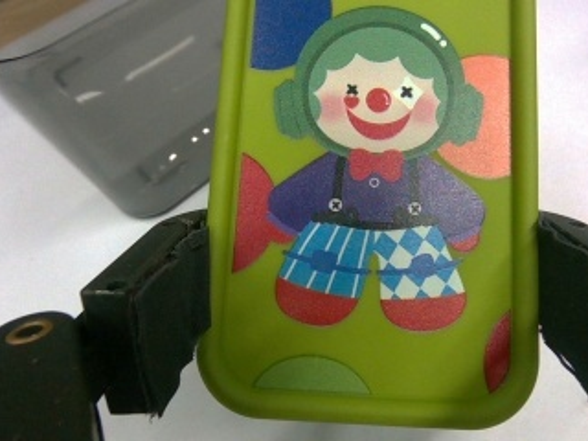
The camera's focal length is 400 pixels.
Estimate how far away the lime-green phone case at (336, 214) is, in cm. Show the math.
Physical size ≈ 7.0 cm
Edges: (210, 214), (535, 214)
Apparent size = 535 - 210 = 325 px
Distance = focal length * physical size / apparent size = 400 * 7.0 / 325 = 8.6 cm
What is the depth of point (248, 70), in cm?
9.2
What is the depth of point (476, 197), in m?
0.086
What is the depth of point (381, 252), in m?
0.086
